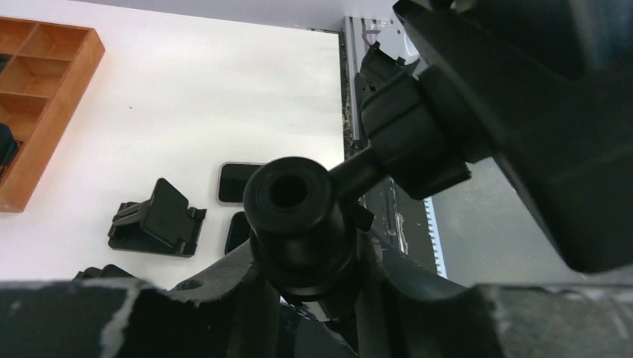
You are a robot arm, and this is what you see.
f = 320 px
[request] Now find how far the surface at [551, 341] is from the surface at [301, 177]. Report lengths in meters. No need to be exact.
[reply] Going straight from the surface at [301, 177] to the surface at [551, 341] covers 0.07 meters.
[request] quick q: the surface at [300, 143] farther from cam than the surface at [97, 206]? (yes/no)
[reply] Yes.
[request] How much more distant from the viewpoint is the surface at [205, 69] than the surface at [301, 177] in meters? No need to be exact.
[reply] The depth gap between the surface at [301, 177] and the farther surface at [205, 69] is 0.53 meters.
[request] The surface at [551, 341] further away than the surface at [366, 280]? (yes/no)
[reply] No.
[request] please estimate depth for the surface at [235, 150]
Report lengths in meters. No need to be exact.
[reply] The depth of the surface at [235, 150] is 0.54 meters.
